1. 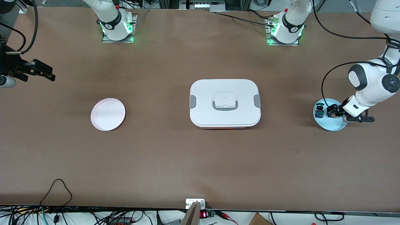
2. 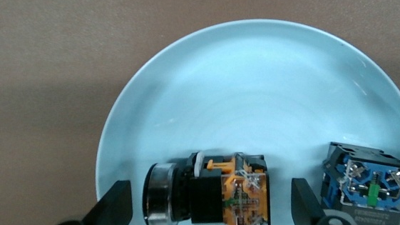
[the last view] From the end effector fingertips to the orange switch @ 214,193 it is 2.4cm.
